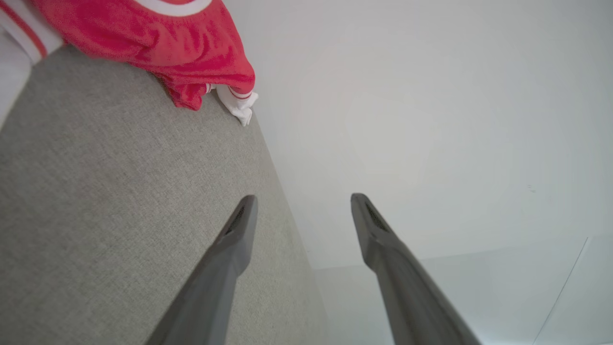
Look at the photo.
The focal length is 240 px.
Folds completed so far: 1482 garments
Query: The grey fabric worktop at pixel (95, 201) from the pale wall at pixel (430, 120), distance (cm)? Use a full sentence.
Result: The vector from the grey fabric worktop at pixel (95, 201) to the pale wall at pixel (430, 120) has a length of 58.6 centimeters.
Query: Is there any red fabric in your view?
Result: Yes, there is red fabric with white trim near the top left.
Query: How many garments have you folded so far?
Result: 1482 garments
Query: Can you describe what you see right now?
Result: I see red and white fabric lying on a grey textured surface beside a pale wall, with two dark gripper fingers in the foreground.
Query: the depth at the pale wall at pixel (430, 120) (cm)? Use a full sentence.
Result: Looking through the camera, the pale wall at pixel (430, 120) is about 53.3 centimeters away.
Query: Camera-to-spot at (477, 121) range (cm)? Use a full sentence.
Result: In this image, the depth of the spot at (477, 121) is roughly 51.9 centimeters.
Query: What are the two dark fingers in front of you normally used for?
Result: Gripping and picking up objects
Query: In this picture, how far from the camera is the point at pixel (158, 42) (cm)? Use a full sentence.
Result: The point at pixel (158, 42) appears at a camera distance of 13.8 centimeters.
